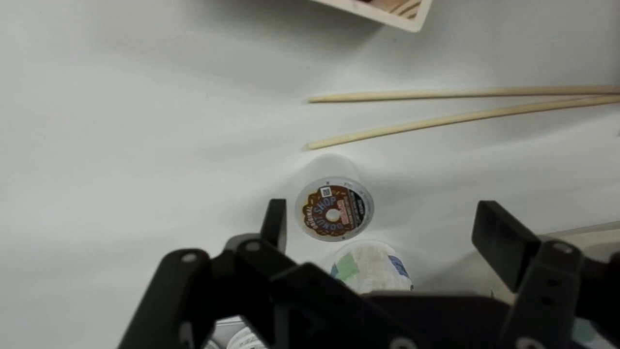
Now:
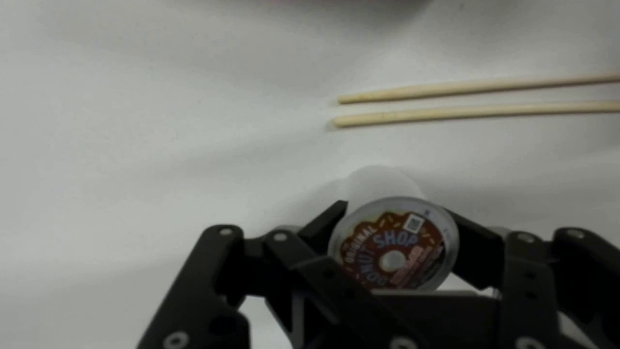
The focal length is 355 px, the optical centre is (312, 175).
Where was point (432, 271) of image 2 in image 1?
[359, 220]
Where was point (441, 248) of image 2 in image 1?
[362, 206]
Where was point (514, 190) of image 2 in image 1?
[434, 168]
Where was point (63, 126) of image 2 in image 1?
[105, 110]
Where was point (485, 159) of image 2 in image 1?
[413, 146]
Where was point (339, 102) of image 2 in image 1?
[309, 101]
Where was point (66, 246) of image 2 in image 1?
[101, 200]
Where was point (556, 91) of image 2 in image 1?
[461, 100]
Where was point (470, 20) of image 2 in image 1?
[401, 49]
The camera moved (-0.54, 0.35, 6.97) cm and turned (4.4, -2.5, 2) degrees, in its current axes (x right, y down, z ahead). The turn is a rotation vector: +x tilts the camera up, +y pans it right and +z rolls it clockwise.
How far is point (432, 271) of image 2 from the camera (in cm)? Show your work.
Same point in image 1: (359, 220)
Lens distortion: small
With the camera's turn undone = (359, 220) rotated by (-4.4, 2.5, -2) degrees = (378, 246)
Shift in x = 378 − 432 = -54 px
Pixels from centre = 378 − 312 = 66 px
Depth = (focal length × move right − pixels from centre × move ahead) / shift = (355 × (-0.54) − 66 × 6.97) / (-54) = (-191.7 − 460.02) / (-54) = -651.72 / (-54) = 12.1 cm
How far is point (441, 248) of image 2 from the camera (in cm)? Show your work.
Same point in image 1: (362, 206)
Lens distortion: small
With the camera's turn undone = (362, 206) rotated by (-4.4, 2.5, -2) degrees = (380, 232)
Shift in x = 380 − 441 = -61 px
Pixels from centre = 380 − 312 = 68 px
Depth = (focal length × move right − pixels from centre × move ahead) / shift = (355 × (-0.54) − 68 × 6.97) / (-61) = (-191.7 − 473.96) / (-61) = -665.66 / (-61) = 10.9 cm
